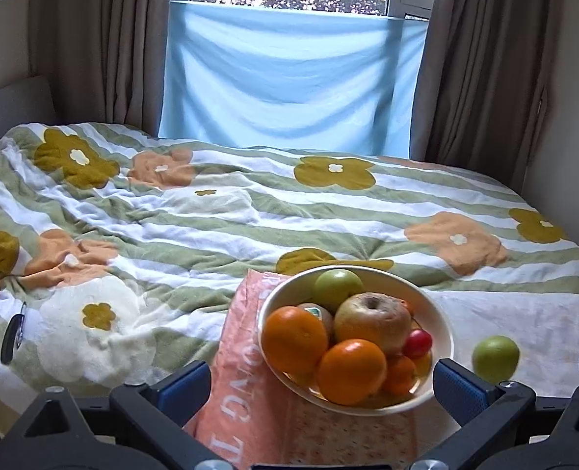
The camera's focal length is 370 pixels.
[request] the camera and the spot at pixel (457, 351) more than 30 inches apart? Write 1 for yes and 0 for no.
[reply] 0
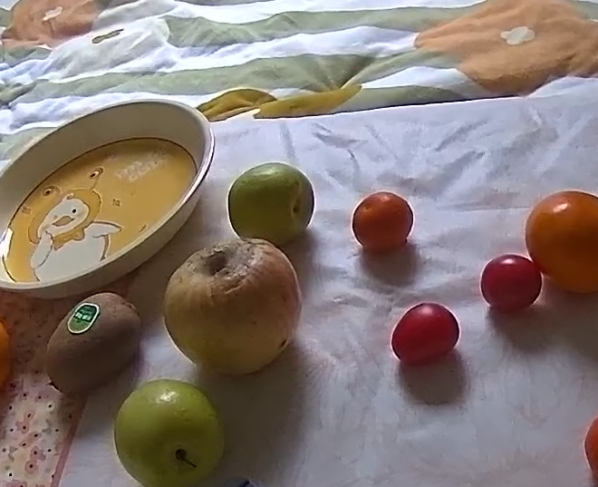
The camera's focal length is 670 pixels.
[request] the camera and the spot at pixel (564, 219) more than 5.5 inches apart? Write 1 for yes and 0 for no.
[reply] 1
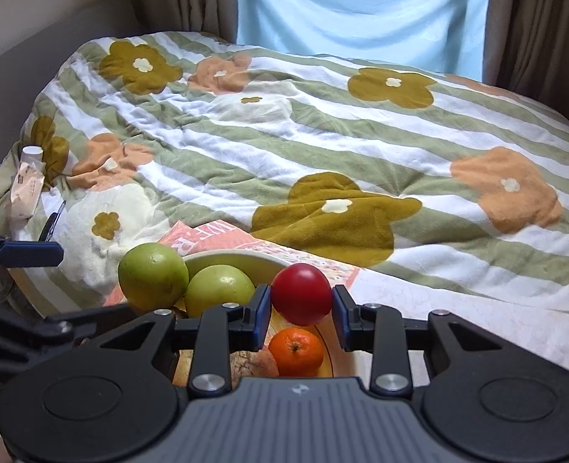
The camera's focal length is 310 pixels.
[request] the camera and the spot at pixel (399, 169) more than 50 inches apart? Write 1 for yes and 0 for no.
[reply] 0
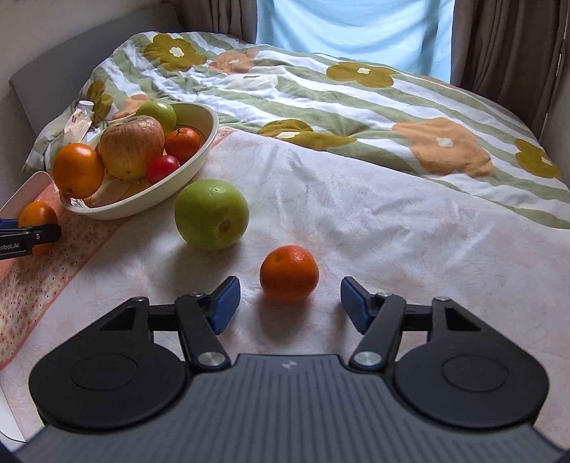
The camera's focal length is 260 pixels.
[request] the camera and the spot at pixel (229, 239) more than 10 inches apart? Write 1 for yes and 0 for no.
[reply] 0
